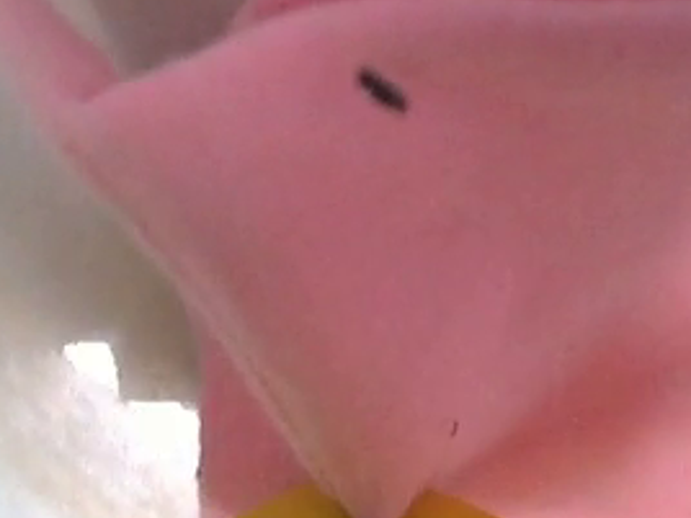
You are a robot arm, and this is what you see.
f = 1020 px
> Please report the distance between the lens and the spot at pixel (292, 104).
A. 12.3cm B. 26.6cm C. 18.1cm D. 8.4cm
D. 8.4cm
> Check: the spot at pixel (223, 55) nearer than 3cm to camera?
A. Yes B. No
B. No
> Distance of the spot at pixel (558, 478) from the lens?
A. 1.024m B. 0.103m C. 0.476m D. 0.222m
B. 0.103m
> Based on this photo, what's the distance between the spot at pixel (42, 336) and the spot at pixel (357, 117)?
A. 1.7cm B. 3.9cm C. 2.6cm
B. 3.9cm
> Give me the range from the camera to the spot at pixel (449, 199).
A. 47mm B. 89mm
B. 89mm
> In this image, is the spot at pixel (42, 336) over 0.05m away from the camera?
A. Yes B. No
A. Yes
